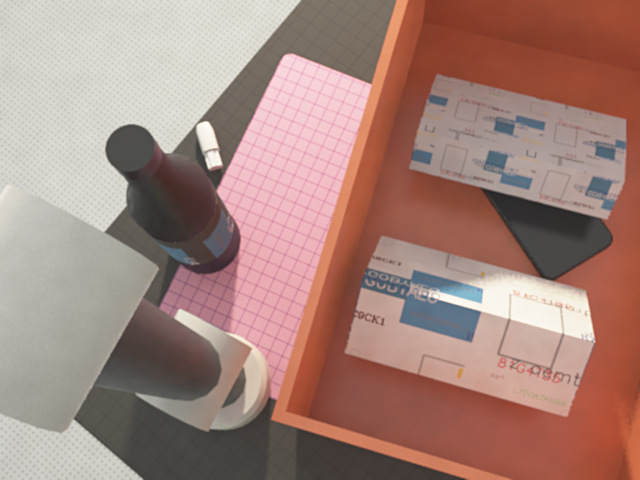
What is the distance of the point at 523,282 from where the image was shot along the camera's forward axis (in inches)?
25.15

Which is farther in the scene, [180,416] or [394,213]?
[394,213]

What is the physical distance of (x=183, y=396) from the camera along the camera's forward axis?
0.495 meters

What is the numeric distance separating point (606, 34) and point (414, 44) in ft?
0.521

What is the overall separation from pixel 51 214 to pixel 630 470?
0.515 metres

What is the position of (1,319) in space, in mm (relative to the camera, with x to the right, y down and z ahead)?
(-96, 24, 252)

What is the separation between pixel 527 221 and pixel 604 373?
137 millimetres

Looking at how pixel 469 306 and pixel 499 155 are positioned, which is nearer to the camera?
pixel 469 306

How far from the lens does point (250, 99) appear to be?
0.748m

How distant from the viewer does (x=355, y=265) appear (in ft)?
2.304

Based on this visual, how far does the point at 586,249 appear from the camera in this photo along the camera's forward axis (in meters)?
0.685

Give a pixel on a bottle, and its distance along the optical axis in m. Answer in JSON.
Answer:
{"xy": [174, 201], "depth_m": 0.552}

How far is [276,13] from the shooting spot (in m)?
1.777

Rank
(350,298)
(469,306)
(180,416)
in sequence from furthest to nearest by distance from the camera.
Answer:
(350,298)
(469,306)
(180,416)

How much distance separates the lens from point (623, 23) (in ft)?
2.175

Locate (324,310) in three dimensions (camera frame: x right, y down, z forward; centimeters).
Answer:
(0.3, 4.9, 58.0)

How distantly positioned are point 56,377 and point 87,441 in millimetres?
1418

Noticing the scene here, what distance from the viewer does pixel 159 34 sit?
1.783 m
